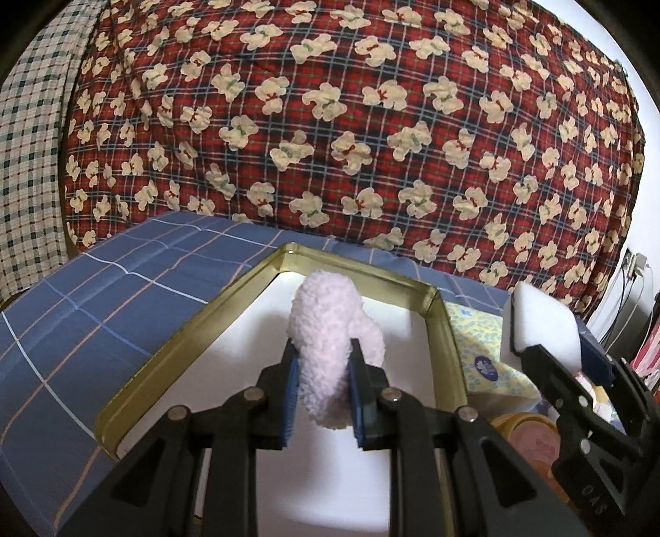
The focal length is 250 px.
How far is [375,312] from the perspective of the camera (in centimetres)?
29.1

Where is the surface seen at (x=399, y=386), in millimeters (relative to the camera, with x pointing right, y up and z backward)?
(66, -89, -197)

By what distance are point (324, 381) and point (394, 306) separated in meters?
0.233

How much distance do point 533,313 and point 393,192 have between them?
357mm

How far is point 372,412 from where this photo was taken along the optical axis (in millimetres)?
73

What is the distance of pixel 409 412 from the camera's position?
0.068m

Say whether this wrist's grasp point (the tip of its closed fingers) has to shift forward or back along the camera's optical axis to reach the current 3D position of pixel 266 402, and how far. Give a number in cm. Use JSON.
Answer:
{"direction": "back", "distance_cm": 5.5}

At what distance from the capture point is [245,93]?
0.343 meters

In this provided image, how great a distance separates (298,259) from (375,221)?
8.17 inches

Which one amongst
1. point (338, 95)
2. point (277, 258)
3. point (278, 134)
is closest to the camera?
point (277, 258)

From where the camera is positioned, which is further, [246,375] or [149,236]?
[149,236]

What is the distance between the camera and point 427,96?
12.37 inches

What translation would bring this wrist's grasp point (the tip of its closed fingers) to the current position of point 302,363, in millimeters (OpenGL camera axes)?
(-8, 1, 30)

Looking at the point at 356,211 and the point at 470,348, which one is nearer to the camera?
the point at 470,348

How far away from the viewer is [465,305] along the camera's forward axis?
0.372 meters

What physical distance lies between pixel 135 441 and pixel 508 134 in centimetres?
64.4

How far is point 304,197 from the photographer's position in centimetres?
44.3

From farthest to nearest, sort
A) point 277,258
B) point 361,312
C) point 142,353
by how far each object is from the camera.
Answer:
point 277,258, point 142,353, point 361,312

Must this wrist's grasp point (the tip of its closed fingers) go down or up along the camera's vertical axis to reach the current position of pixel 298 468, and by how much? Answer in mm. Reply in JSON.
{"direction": "down", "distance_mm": 79}

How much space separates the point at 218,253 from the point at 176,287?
0.105 meters

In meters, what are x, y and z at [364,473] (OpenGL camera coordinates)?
(0.027, -0.122, -0.125)

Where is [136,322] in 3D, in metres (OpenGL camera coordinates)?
(-0.184, -0.040, -0.198)

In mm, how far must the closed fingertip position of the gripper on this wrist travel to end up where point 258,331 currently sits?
111

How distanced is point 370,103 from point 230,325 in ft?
1.280

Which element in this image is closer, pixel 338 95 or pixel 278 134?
pixel 338 95

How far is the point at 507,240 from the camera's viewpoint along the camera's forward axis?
0.439 metres

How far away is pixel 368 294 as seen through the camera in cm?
31.4
